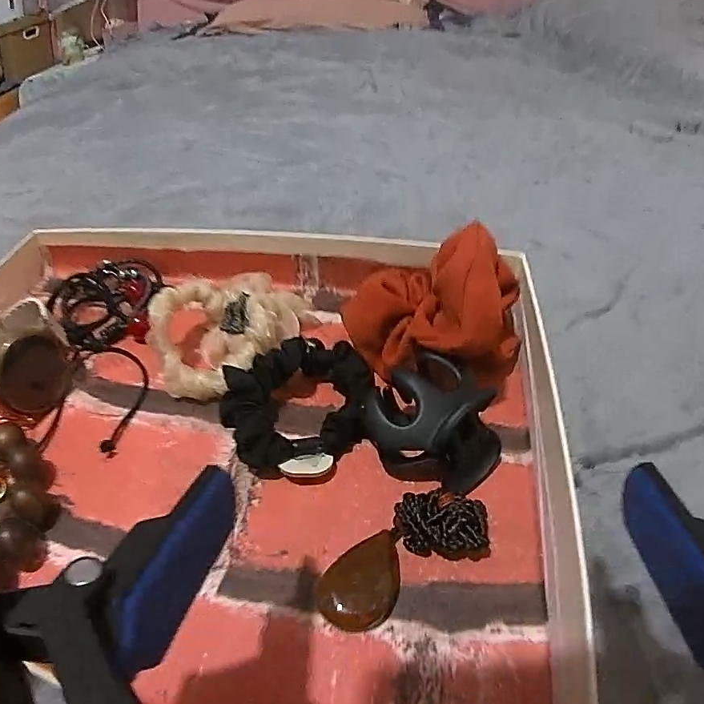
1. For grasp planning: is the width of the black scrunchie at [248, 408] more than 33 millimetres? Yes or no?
Yes.
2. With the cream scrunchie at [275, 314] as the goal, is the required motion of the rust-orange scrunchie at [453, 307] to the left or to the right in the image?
Left.
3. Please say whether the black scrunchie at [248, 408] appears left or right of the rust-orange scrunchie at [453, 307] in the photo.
Left.
